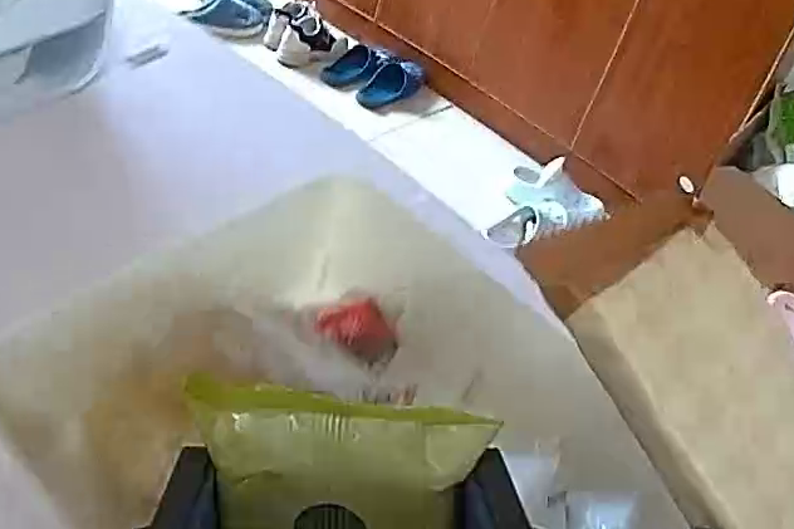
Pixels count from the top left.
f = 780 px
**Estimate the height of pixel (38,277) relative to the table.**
about 0 mm

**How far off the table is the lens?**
about 331 mm

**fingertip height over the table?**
about 215 mm

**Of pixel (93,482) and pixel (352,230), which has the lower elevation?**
pixel (93,482)

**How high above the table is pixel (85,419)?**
about 25 mm

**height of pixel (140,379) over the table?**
about 33 mm

